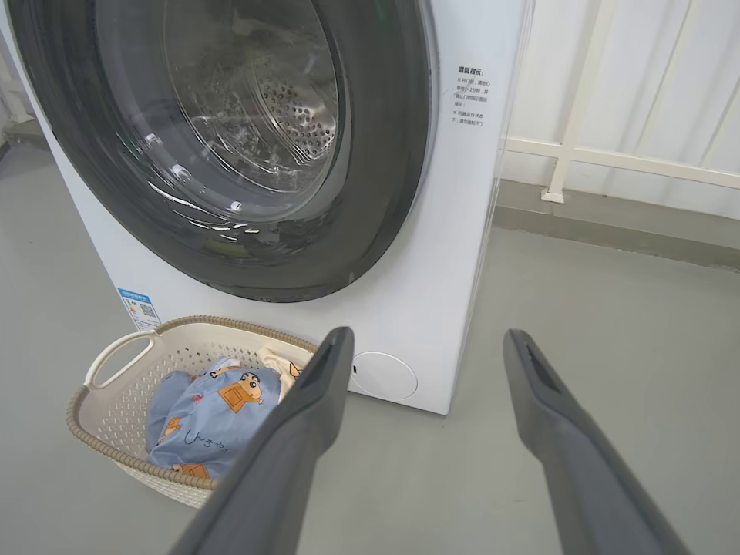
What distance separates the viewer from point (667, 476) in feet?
1.644

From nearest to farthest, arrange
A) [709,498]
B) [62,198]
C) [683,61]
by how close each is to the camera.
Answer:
[709,498], [683,61], [62,198]

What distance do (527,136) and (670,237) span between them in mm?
482

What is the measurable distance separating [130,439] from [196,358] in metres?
0.135

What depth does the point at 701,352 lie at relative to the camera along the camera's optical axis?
68.8cm

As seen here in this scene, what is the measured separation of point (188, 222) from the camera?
0.489 meters

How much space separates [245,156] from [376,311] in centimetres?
26.2

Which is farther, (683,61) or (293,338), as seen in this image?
(683,61)

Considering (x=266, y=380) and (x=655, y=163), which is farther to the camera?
(x=655, y=163)

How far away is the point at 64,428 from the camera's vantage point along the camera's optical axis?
61.9 cm

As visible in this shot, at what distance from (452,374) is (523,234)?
704mm

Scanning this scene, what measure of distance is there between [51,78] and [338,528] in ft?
2.007

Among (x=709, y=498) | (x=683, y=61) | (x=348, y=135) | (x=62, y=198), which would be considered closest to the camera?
(x=348, y=135)

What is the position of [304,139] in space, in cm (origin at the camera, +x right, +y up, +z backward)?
(-7.8, 16.6, -47.3)

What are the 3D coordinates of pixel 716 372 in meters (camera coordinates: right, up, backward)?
(0.652, -0.181, -0.645)

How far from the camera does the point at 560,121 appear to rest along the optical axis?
1016 mm

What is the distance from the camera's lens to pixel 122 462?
0.428m

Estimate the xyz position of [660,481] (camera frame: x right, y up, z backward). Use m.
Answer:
(0.412, -0.292, -0.496)

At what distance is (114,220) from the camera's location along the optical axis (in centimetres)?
58.2

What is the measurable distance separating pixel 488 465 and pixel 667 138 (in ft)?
3.314

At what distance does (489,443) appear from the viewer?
562 millimetres

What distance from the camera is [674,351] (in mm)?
695

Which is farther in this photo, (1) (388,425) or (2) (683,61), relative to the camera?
(2) (683,61)
